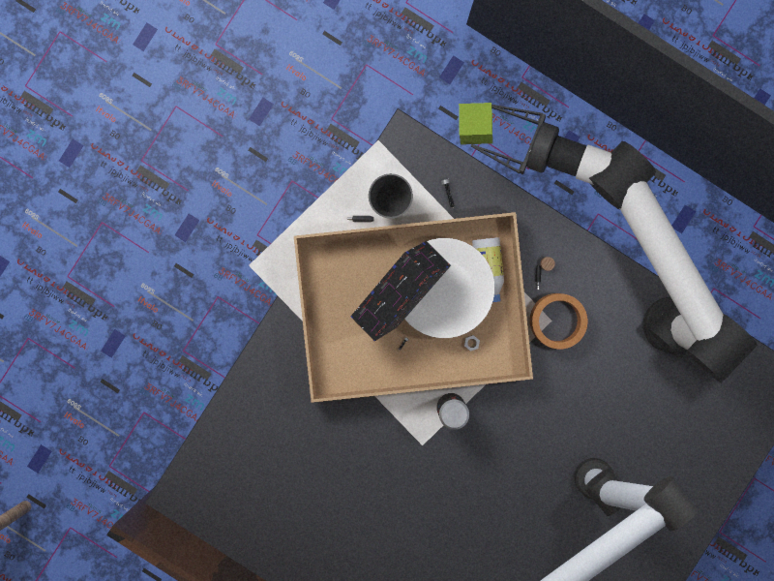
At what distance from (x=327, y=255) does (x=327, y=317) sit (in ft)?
0.38

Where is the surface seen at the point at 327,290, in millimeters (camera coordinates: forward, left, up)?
(2533, 110, -1)

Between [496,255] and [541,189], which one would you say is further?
[541,189]

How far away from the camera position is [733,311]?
3213 millimetres

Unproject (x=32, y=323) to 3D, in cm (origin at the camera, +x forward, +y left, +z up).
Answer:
(321.9, 83.1, -7.8)

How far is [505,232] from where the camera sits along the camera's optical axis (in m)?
2.53

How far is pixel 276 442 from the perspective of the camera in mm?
2542

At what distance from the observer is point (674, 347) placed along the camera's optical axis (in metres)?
2.41

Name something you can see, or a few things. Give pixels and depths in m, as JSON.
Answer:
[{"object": "can", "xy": [453, 411], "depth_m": 2.405}]

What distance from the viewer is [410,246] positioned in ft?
8.30

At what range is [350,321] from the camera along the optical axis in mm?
2534

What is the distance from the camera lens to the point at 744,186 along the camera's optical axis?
3.03 meters

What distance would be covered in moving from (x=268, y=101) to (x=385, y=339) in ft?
2.96

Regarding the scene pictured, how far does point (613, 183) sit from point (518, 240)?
25.7 centimetres

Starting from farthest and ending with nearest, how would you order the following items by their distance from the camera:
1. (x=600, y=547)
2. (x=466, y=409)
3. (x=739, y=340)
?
(x=466, y=409) → (x=739, y=340) → (x=600, y=547)

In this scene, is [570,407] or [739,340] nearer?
[739,340]

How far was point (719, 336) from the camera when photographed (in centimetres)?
223.0

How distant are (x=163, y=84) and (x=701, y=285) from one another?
58.60 inches
